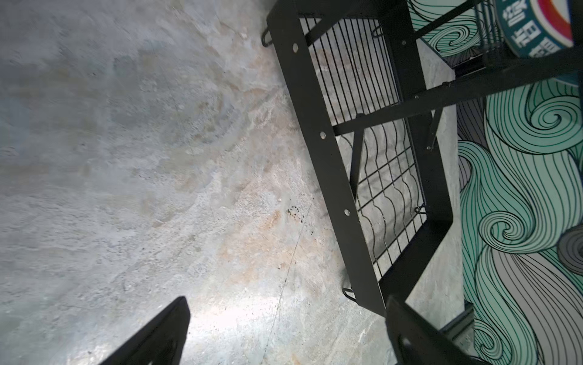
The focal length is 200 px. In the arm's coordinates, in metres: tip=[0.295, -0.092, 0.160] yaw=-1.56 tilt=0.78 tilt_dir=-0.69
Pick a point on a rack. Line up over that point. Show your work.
Rack: at (345, 44)
Spot straight below the gripper: (212, 248)
Gap right in the picture ≈ 0.209 m
Gap up in the picture ≈ 0.305 m
Picture right, in the arm's axes = (cos(yaw), sin(yaw)) = (cos(-1.56), sin(-1.56)) = (0.011, -1.000)
Picture up, in the arm's axes = (-sin(yaw), cos(yaw)) = (1.000, 0.011)
Move = gap right * picture right + gap up * picture up = 0.209 * (0.011, -1.000) + 0.305 * (1.000, 0.011) = (0.307, -0.206) m
Target = tip + move = (0.295, -0.092) + (0.307, -0.206) = (0.602, -0.298) m
Distance to move = sqrt(0.307^2 + (-0.206)^2) = 0.370 m
Already lined up (within 0.02 m)? 0.370 >= 0.02, so no
